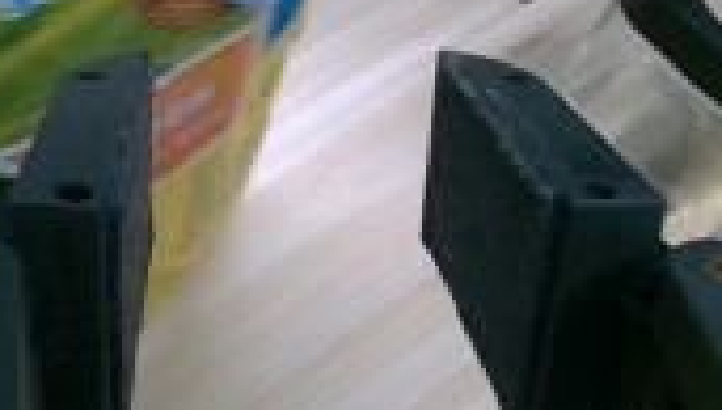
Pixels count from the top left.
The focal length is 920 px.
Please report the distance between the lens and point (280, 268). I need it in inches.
About 11.1 inches
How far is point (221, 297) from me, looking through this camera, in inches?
About 10.7 inches
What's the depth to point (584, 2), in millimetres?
About 382 millimetres
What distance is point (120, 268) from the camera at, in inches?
About 3.1 inches
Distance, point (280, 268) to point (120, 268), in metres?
About 0.203 metres
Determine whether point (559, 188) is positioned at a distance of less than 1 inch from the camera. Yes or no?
No
